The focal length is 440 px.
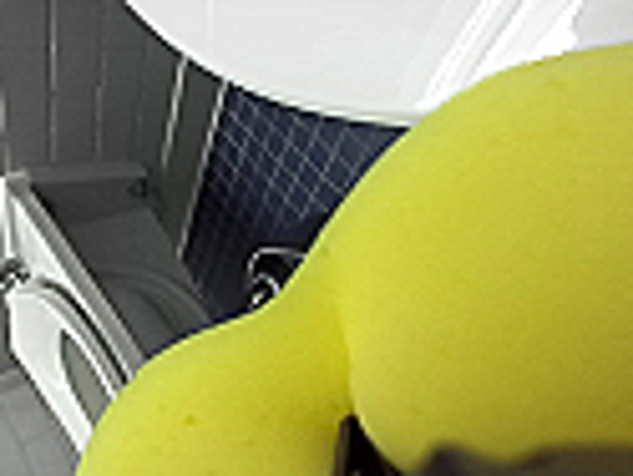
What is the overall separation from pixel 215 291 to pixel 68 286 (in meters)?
0.54

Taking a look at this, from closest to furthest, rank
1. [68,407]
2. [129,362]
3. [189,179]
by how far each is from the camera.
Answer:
[129,362] < [68,407] < [189,179]

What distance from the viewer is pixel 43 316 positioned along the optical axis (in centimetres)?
73.5

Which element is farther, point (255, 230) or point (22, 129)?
point (255, 230)

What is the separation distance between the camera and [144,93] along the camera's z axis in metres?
0.85

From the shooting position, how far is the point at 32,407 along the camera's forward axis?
1131 millimetres

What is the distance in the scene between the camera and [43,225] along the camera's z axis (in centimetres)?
73.2

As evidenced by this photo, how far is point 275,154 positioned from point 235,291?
1.369 ft

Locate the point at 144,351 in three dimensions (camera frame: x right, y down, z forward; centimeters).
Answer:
(-27.6, 18.3, 69.9)

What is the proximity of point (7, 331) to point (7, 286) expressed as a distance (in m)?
0.31

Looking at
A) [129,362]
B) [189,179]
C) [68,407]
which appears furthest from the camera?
[189,179]

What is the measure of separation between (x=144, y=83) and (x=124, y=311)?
1.415 feet

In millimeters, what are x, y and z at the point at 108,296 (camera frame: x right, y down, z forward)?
(-360, 101, 756)

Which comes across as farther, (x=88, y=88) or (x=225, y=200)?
(x=225, y=200)

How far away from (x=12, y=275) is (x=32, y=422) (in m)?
0.50

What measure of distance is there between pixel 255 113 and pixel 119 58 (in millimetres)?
264

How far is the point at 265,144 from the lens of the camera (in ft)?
2.94

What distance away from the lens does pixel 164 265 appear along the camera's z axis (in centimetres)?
94.5

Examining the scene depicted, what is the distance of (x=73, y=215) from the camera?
898mm

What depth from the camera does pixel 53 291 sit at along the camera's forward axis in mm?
691

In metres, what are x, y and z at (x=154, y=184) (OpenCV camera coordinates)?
(-0.382, -0.125, 1.033)

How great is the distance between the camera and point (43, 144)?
2.596ft
